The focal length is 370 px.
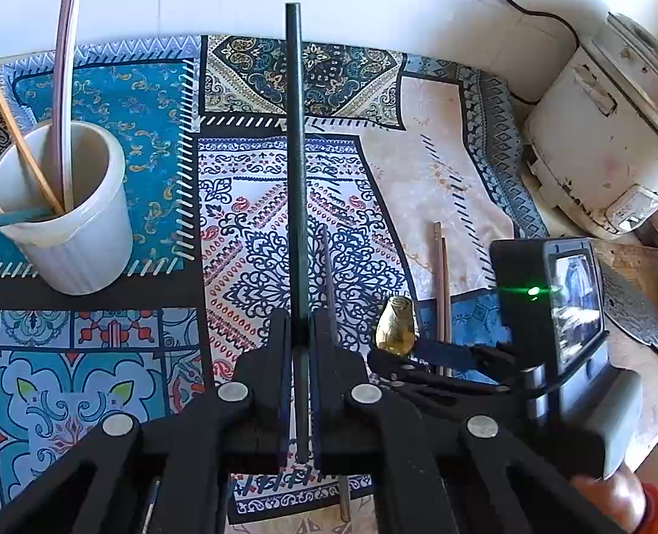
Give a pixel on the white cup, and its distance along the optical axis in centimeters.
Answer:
(74, 217), 15.9 centimeters

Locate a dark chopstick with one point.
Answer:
(296, 152)

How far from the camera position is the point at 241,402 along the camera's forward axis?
78 millimetres

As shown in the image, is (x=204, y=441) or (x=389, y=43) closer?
(x=204, y=441)

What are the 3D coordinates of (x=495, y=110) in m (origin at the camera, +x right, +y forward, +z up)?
(0.233, 0.444, 0.208)

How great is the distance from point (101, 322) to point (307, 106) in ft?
1.017

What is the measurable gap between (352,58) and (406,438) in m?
0.413

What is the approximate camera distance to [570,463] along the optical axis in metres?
0.115

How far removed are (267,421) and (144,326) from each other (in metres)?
0.194

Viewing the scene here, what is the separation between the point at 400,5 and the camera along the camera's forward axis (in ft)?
1.109

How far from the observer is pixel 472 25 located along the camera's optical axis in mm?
374

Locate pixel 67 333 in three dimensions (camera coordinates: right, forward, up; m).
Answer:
(-0.180, 0.210, -0.052)

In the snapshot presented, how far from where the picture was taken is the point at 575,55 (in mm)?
366

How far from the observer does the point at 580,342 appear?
0.141 m

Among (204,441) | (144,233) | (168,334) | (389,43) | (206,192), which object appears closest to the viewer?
(204,441)

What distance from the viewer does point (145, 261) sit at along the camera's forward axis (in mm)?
256

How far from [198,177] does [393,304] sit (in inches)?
7.77

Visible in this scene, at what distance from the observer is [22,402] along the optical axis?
176 millimetres

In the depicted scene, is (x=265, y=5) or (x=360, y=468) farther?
(x=265, y=5)
